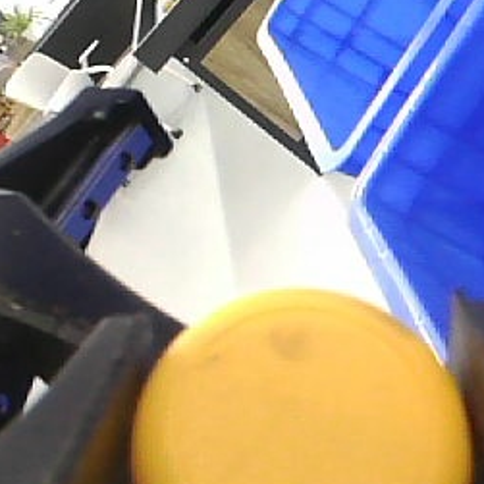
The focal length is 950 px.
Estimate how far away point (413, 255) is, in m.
0.469
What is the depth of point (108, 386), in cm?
9.4
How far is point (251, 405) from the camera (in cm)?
9.7
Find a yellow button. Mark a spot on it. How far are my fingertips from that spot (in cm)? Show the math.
Where the fingertips would meet: at (307, 381), depth ≈ 11.7 cm
Yellow button: at (303, 465), depth ≈ 9.3 cm
Forward = object depth − fingertip depth = 9.3 − 11.7 = -2.4 cm
Right of the fingertips ≈ -0.1 cm
Down from the fingertips ≈ 0.2 cm
Straight-line distance = √(forward² + right² + down²) = √((-2.4)² + (-0.1)² + 0.2²) = 2.4 cm
